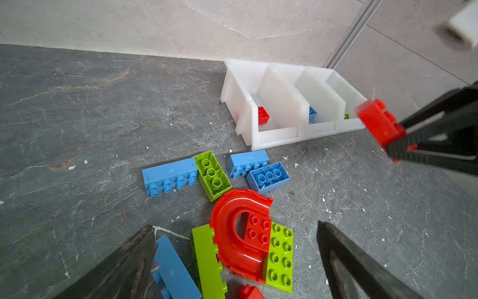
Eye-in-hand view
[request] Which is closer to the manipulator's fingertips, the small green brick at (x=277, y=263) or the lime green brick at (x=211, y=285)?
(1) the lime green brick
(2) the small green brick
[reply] (1) the lime green brick
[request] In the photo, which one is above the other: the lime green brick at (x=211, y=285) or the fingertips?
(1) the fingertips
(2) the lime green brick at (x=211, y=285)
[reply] (1) the fingertips
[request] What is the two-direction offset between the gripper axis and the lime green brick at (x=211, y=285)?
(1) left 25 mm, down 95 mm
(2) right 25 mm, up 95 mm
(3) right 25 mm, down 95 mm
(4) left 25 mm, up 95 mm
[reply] (1) left 25 mm, down 95 mm
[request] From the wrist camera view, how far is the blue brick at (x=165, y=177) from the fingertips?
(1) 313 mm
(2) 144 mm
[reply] (2) 144 mm
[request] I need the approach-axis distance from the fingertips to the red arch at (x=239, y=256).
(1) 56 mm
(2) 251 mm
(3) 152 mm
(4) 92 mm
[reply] (1) 56 mm
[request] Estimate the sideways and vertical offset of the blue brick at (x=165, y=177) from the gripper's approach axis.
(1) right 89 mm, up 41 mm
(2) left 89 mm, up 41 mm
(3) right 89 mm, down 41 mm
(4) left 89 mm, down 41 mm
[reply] (4) left 89 mm, down 41 mm
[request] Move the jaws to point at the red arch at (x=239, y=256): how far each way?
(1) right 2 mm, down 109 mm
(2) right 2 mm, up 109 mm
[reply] (1) right 2 mm, down 109 mm
